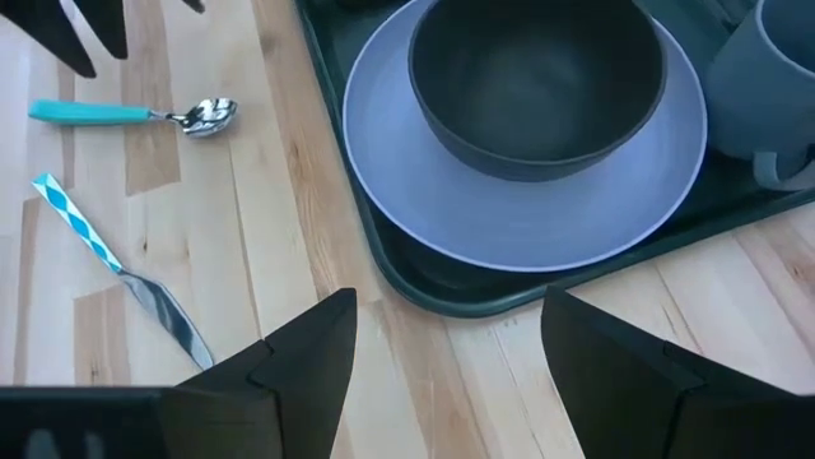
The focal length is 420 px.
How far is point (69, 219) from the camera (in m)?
0.32
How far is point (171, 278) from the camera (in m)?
0.30
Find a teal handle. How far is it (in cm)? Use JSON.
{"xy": [57, 112], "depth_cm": 35.2}
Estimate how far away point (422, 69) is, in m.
0.26
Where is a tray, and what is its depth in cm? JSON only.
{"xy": [456, 288], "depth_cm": 27.4}
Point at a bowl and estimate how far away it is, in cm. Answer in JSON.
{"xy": [539, 70], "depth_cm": 29.9}
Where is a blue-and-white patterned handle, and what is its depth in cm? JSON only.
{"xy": [46, 184], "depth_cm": 32.7}
